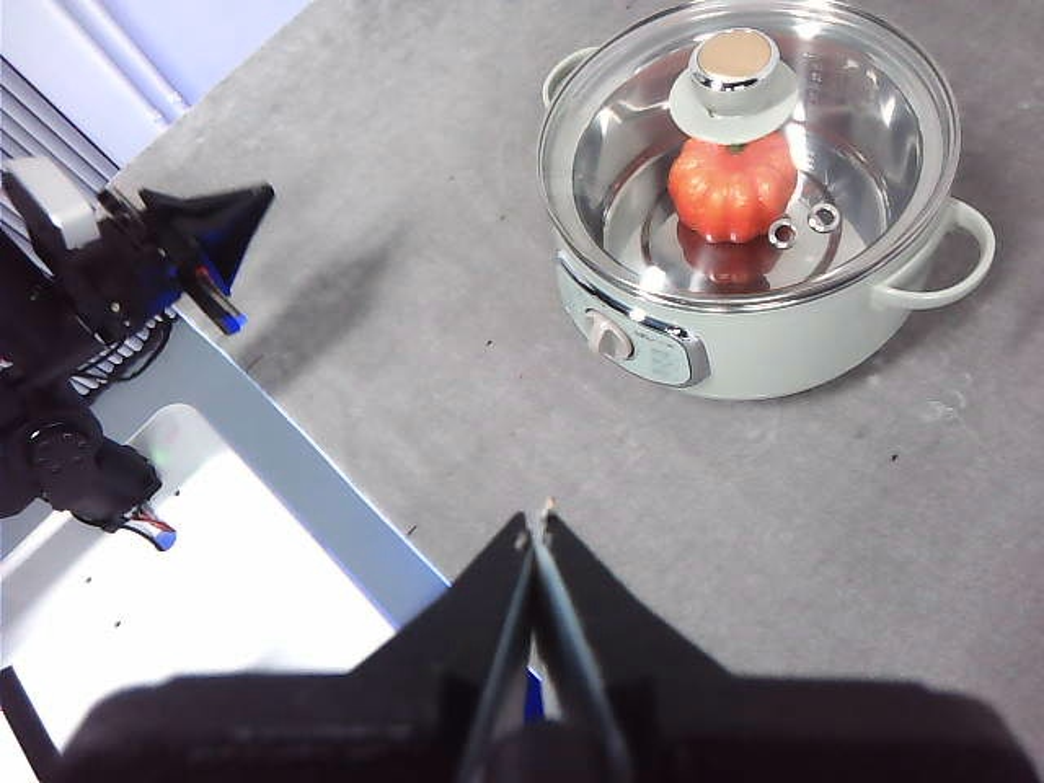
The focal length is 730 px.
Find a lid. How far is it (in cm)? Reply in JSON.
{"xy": [821, 118], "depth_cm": 49.2}
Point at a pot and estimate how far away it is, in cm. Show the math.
Pixel: (767, 317)
Edge pixels: (558, 251), (957, 135)
Size in pixels = √((957 - 558)² + (251 - 135)²) = 416 px
Actual size ≈ 22.8 cm
Distance from the camera = focal length × actual size / size in pixels = 730 × 22.8 / 416 = 40.0 cm
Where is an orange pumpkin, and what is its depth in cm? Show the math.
Pixel: (729, 191)
Edge pixels: (671, 194), (795, 184)
Size in pixels = √((795 - 671)² + (194 - 184)²) = 124 px
Actual size ≈ 7.7 cm
Distance from the camera = focal length × actual size / size in pixels = 730 × 7.7 / 124 = 45.3 cm
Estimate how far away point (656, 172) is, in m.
0.547
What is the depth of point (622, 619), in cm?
9.1
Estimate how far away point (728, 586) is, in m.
0.465
